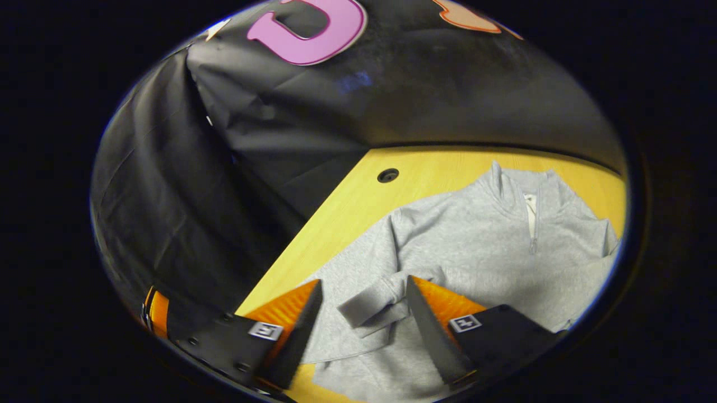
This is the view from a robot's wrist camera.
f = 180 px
Prompt: Along the camera's depth axis, how much farther is point (283, 220) than point (276, 149) in meters? Number only.
Response: 0.179

Prompt: Between point (302, 195) and point (276, 149), how far is it in meters? Number only.
Response: 0.243

Prompt: More than 1.2 m between the camera and point (302, 195)? (yes/no)
Response: no

Prompt: Next, the distance between point (451, 191) and point (282, 179). [meters] Number only.
Response: 0.592

Prompt: how far is point (455, 287) from point (466, 193) in real life
[meters] Number only.
Response: 0.177

